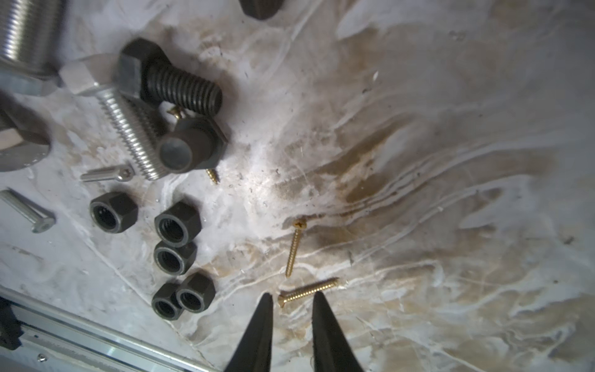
Report the depth value at point x=134, y=101. In centimeters, please. Don't use digits.
=> Nine centimetres.
What is the distance between the camera and point x=176, y=250 (centimeters)? Don't use digits.
=> Twelve centimetres.
By how much does the camera's distance to point x=403, y=357 exceed its distance to point x=520, y=172 (centimeters)? Don't use digits.
=> Five centimetres.
What depth does the camera see point x=345, y=176 at (centimeters)? Don't use digits.
=> Ten centimetres.
